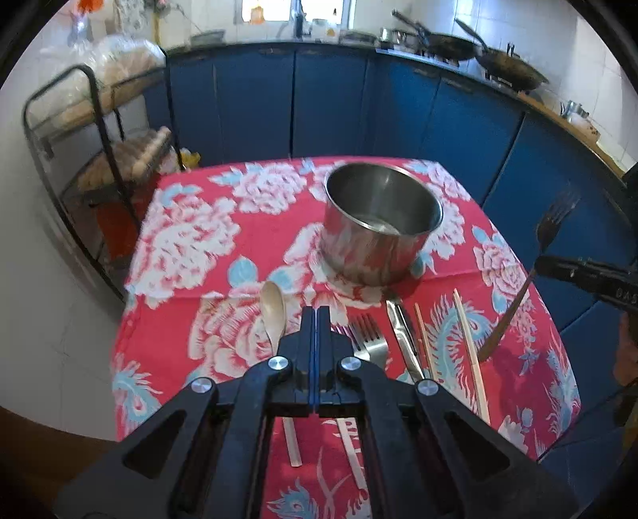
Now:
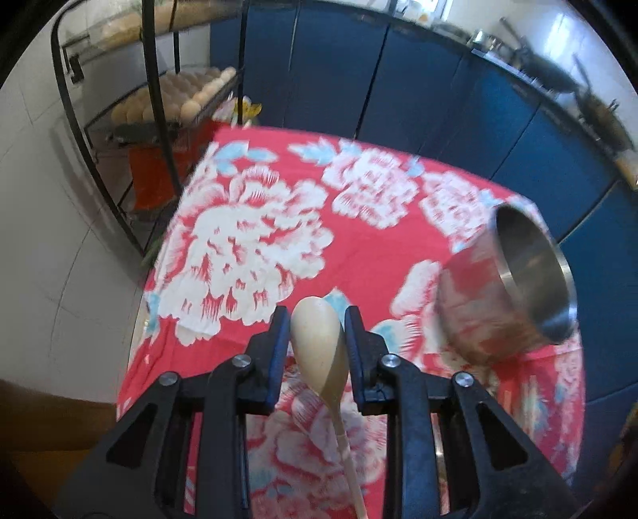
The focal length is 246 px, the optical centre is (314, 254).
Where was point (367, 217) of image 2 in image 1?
[265, 209]
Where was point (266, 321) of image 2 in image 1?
[200, 284]
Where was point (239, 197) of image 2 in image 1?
[178, 219]
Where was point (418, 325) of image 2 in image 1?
[306, 266]
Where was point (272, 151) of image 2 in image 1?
[198, 184]
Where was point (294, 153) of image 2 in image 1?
[213, 182]
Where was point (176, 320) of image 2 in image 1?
[146, 295]
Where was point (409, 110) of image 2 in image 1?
[332, 122]
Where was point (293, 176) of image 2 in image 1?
[213, 197]
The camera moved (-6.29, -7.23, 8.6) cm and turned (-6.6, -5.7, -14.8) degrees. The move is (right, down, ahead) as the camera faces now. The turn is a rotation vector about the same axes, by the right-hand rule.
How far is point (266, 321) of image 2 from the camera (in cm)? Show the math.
In image 1: (200, 284)
Lens distortion: too large to triangulate
Depth by eye ≈ 16.2 cm
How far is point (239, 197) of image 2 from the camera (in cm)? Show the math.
In image 1: (178, 219)
Lens distortion: too large to triangulate
Depth by eye ≈ 21.7 cm
